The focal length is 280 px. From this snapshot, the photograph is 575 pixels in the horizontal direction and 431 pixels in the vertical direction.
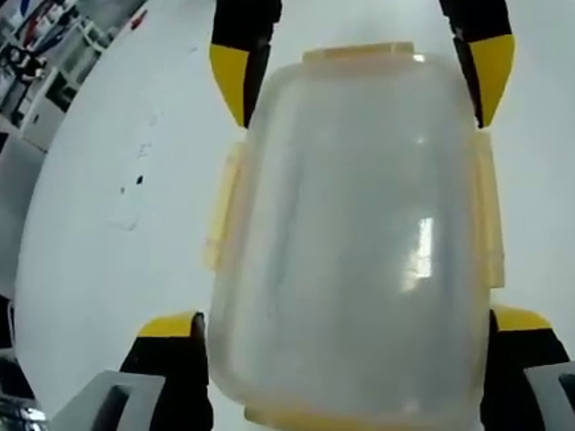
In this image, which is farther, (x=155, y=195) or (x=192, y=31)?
(x=192, y=31)

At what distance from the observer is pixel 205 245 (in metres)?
0.21

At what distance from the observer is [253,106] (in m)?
0.14

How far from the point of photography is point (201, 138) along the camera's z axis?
26.0 cm

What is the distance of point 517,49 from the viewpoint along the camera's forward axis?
156 mm

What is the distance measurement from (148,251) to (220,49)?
199 millimetres

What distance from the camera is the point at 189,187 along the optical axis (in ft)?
0.80

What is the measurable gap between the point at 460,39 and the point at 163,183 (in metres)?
0.27

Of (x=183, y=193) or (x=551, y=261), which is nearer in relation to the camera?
(x=551, y=261)

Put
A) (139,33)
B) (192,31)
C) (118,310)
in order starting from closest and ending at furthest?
(118,310), (192,31), (139,33)

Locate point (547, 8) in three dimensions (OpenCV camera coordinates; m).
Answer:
(0.292, -0.239, 0.146)

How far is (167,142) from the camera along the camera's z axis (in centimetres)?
28.3

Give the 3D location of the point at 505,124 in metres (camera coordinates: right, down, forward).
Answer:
(0.154, -0.062, 0.148)

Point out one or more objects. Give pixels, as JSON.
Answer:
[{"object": "clear plastic food container", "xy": [349, 262]}]

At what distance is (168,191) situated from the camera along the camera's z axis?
255mm

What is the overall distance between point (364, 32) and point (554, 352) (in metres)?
0.29

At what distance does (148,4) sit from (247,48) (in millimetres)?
985

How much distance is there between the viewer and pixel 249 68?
115 mm
